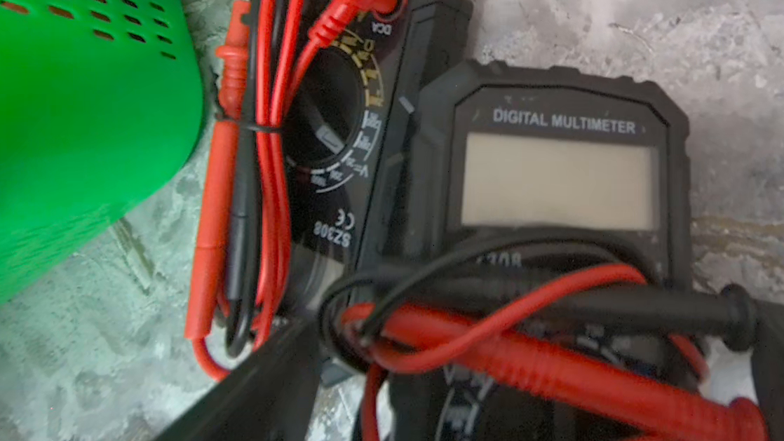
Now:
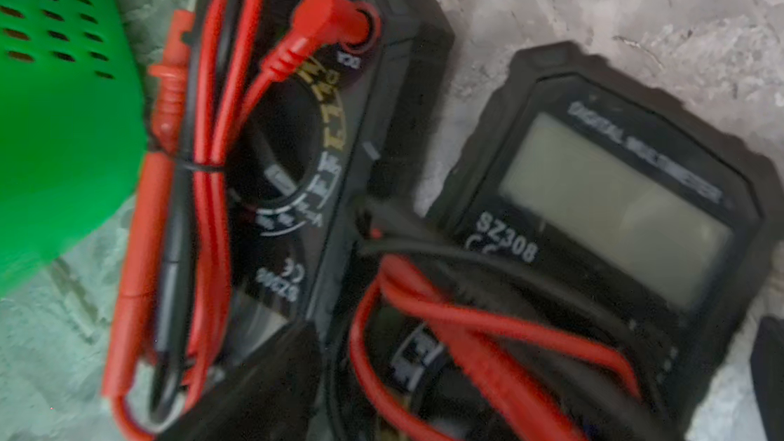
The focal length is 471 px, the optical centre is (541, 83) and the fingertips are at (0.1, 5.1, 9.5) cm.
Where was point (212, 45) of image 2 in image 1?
[267, 22]
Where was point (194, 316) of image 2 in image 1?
[261, 267]
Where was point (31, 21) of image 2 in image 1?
[112, 6]
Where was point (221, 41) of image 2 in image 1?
[275, 19]
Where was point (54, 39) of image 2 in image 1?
[129, 22]
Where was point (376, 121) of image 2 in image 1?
[409, 78]
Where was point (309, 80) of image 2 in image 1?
[349, 51]
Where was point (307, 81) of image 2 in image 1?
[347, 52]
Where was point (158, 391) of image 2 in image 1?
[232, 333]
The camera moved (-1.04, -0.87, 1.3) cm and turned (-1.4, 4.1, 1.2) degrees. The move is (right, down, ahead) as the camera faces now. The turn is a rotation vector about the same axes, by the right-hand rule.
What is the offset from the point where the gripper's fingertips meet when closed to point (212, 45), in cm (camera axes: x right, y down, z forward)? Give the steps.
Match in image 1: (267, 22)
Lens distortion: small, but non-square pixels can throw off triangulation
Depth ~ 10.9 cm
Right of the camera = (x - centre x) * depth / focal length = (212 - 541) * 10.9 / 471 = -7.6 cm
Down from the camera = (y - centre y) * depth / focal length = (45 - 83) * 10.9 / 471 = -0.9 cm
From the fingertips = (right, down, depth) - fingertips = (-7.6, -0.9, 10.9) - (0.1, 5.1, 9.5) = (-7.7, -6.0, 1.4) cm
Would the fingertips close on that exact spot? no
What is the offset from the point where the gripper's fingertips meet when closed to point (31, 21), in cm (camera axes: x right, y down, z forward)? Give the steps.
Match in image 1: (112, 6)
Lens distortion: small, but non-square pixels can throw off triangulation
Depth ~ 14.5 cm
Right of the camera = (x - centre x) * depth / focal length = (31 - 541) * 14.5 / 471 = -15.7 cm
Down from the camera = (y - centre y) * depth / focal length = (21 - 83) * 14.5 / 471 = -1.9 cm
From the fingertips = (right, down, depth) - fingertips = (-15.7, -1.9, 14.5) - (0.1, 5.1, 9.5) = (-15.8, -7.0, 5.0) cm
Would the fingertips close on that exact spot? no
